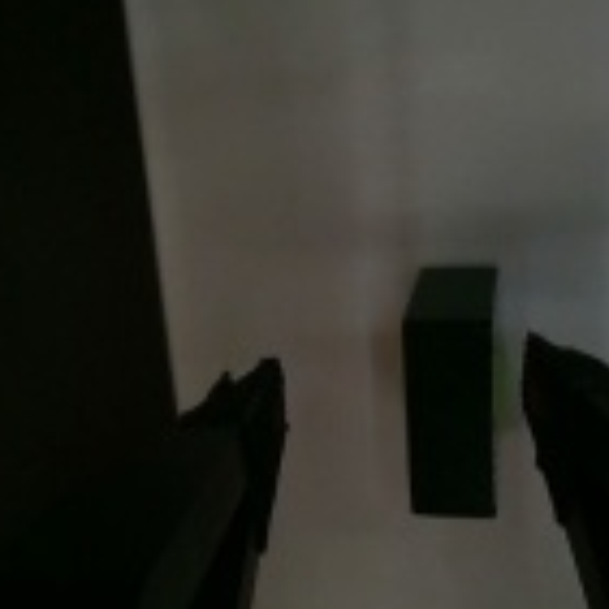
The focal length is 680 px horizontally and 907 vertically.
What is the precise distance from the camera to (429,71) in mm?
174

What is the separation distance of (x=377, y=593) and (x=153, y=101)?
0.423 ft

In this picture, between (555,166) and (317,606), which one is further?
(317,606)

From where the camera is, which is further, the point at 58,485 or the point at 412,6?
the point at 58,485

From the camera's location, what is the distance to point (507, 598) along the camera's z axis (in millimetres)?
196

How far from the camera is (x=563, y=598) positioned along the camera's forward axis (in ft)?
0.627

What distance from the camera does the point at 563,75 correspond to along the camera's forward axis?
0.540ft

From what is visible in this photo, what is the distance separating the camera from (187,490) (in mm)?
94

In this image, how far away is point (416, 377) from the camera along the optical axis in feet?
0.514

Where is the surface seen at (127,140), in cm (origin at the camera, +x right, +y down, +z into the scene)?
(-5.1, -3.6, 20.2)

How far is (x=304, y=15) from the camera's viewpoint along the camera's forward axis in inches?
7.10

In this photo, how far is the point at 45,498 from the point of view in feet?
0.779

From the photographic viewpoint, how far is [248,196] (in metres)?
0.195

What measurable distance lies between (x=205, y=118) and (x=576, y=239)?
0.105 meters

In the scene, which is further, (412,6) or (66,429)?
(66,429)

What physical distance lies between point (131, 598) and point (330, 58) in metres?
0.131

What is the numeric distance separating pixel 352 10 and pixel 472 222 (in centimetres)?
5.2

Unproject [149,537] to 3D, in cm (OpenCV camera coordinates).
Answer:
(-1.9, 2.1, 8.4)

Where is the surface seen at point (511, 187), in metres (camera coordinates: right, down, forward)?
(0.054, -0.023, 0.173)

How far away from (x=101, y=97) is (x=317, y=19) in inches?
2.62

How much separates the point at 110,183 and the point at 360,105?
0.254ft
